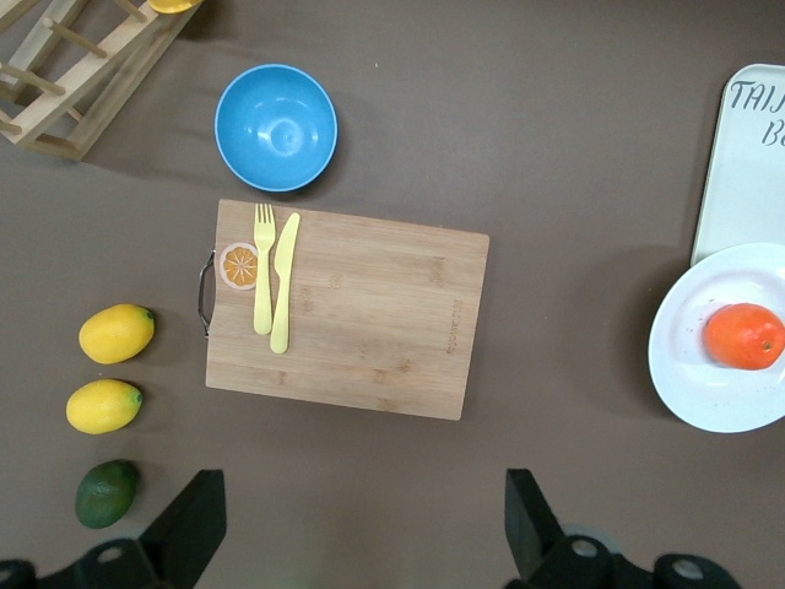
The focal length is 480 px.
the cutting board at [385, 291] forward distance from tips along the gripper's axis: 42 cm
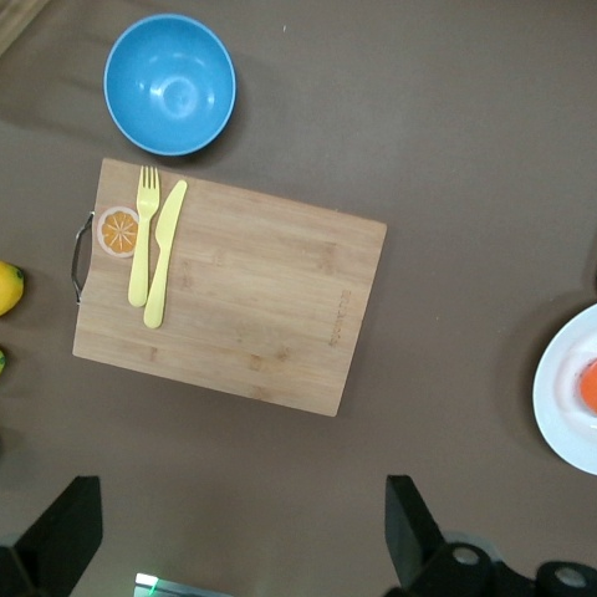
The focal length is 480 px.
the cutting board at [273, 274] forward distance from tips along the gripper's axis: 39 cm
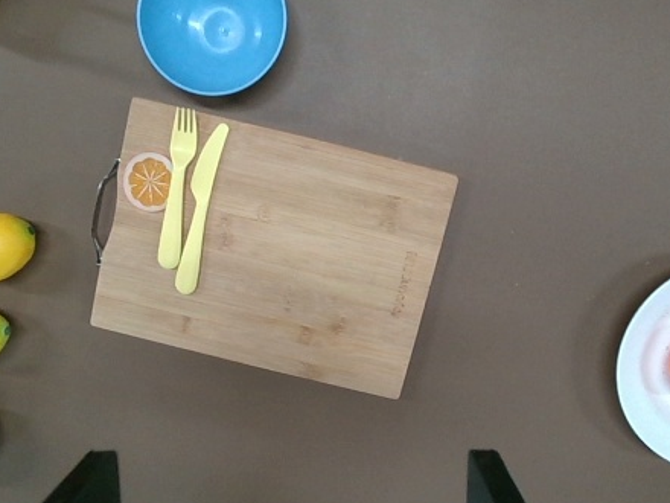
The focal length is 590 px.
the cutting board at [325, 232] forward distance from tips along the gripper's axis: 42 cm
